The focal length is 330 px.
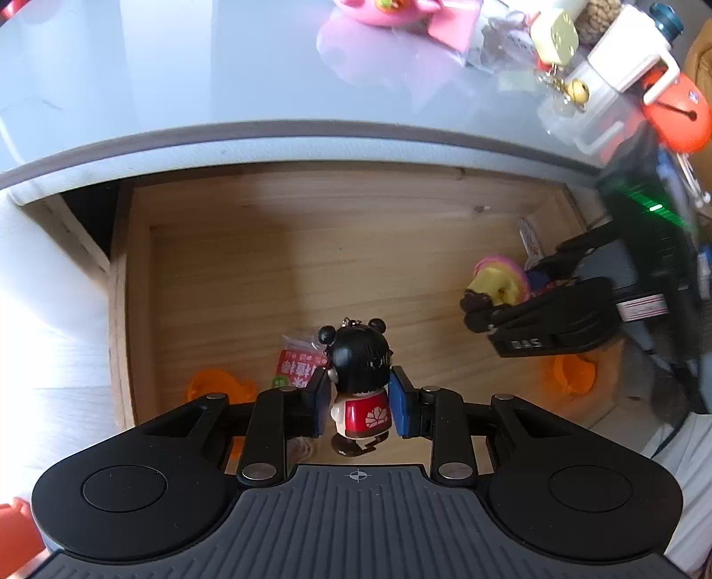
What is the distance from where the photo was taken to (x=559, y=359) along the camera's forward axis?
1.054ft

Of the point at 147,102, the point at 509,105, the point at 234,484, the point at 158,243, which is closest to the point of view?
the point at 234,484

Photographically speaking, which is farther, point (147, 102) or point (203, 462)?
point (147, 102)

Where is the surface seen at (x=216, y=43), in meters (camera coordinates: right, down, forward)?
(-0.059, -0.105, 0.101)

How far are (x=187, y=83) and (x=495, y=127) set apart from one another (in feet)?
0.485

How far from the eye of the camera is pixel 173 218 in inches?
8.51

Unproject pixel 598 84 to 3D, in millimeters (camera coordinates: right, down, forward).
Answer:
(356, -311, 321)

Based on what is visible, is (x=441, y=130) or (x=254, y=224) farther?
(x=254, y=224)

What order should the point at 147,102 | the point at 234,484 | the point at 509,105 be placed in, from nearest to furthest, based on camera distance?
the point at 234,484
the point at 147,102
the point at 509,105

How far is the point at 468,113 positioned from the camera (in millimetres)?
144

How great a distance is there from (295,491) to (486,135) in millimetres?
164

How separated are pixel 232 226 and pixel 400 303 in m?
0.152

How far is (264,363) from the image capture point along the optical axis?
0.231 m

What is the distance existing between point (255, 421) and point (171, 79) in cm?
11.8

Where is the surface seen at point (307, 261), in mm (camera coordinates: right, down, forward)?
(-41, -27, 264)

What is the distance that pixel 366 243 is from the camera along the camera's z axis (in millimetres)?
287

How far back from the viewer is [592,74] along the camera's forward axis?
0.320m

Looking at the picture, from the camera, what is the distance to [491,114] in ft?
0.507

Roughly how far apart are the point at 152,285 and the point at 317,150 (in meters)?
0.177

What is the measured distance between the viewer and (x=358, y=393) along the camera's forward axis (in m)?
0.130

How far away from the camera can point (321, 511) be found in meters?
0.050

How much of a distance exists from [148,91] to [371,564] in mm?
142
